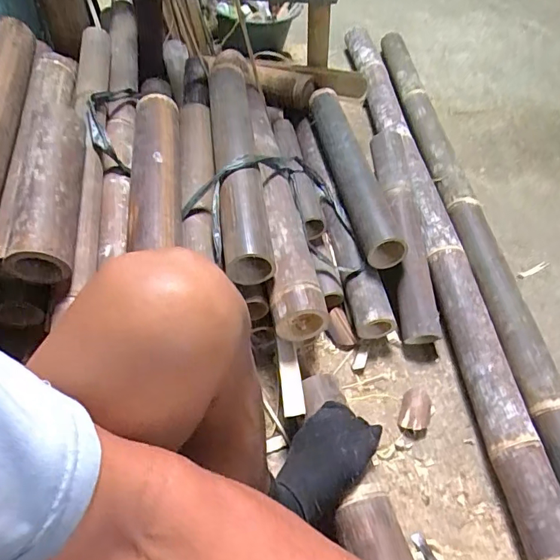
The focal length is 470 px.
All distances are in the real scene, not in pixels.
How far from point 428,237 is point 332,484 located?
0.517m

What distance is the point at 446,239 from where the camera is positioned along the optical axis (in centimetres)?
89.4

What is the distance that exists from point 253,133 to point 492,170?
599 mm

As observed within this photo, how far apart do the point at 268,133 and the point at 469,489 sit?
71.4 cm

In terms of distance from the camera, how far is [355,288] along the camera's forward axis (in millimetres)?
824

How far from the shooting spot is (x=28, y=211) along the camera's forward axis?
63.8 cm

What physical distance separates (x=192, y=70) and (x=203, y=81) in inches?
2.66

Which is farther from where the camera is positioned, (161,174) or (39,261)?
(161,174)

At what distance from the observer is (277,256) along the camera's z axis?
2.434 feet

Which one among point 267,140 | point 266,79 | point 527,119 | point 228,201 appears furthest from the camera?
point 527,119

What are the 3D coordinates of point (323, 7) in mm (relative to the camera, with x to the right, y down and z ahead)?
(94, -585, 1016)

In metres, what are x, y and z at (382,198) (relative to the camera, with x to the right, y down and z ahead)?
(0.193, -0.154, 0.898)

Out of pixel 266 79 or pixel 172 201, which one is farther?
pixel 266 79

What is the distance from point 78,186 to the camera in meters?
0.741

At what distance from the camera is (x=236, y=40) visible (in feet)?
4.043

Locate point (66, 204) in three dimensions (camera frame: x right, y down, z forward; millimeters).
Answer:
(-315, -112, 698)

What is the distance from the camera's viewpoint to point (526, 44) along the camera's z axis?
1506 mm

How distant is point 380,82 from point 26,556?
4.070ft

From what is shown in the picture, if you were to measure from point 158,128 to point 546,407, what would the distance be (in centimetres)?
82.2

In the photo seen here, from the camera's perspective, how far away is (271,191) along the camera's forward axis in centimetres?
83.5

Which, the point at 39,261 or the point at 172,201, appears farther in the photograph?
the point at 172,201

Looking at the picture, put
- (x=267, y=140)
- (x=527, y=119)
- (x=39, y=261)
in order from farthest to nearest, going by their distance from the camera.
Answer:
(x=527, y=119)
(x=267, y=140)
(x=39, y=261)

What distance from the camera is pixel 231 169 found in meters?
0.784
